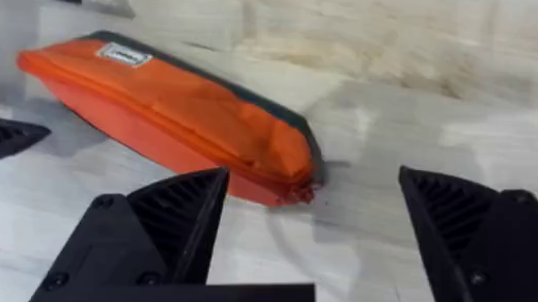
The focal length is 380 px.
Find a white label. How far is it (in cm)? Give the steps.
Pixel: (114, 51)
Opposite edges: (103, 48), (148, 62)
Apparent size = √((148 − 103)² + (62 − 48)²) = 47 px
Actual size ≈ 3.7 cm
Distance = focal length × actual size ÷ apparent size = 380 × 3.7 ÷ 47 = 29.9 cm
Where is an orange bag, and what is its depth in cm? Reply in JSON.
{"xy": [183, 116], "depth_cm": 26.4}
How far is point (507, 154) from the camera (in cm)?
32.6
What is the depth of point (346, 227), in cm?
34.1
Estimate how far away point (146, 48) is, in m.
0.344
